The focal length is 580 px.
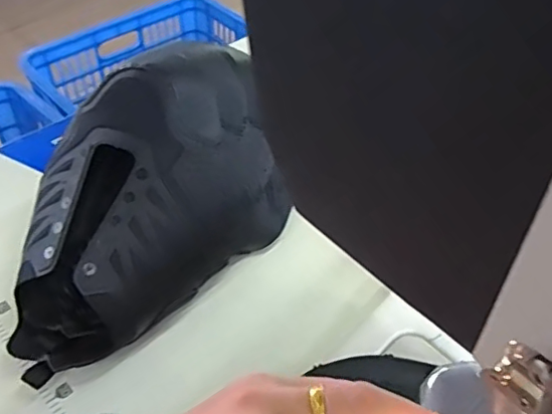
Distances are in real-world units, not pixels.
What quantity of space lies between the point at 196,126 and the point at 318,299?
0.191 metres

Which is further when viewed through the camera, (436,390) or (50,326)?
(50,326)

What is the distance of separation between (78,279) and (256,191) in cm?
15.7

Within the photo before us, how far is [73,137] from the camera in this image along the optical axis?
0.456m

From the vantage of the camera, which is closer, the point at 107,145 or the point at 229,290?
the point at 107,145

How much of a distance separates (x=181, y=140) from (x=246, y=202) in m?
0.085

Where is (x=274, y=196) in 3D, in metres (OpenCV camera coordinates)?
(-0.001, -0.010, 0.521)

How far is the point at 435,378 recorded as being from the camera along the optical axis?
0.261 m

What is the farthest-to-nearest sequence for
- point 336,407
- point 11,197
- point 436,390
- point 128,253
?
point 11,197 → point 128,253 → point 436,390 → point 336,407

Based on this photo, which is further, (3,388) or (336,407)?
(3,388)

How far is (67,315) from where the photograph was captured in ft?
1.474

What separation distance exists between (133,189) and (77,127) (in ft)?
0.259

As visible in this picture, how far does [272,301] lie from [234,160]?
0.135 m

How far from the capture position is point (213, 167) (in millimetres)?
432

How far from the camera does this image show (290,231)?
0.548m

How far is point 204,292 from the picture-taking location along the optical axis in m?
0.510

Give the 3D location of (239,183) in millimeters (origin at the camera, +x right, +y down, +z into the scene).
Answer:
(-29, -19, 463)

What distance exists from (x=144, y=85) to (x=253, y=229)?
0.503 ft

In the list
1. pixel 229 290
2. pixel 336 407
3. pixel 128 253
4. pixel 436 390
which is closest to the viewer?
pixel 336 407

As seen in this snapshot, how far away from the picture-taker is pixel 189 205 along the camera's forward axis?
1.406 ft

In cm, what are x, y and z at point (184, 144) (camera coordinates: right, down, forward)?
(-6.6, -4.6, 42.3)

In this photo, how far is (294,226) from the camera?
548 mm

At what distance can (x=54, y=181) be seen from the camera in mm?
455
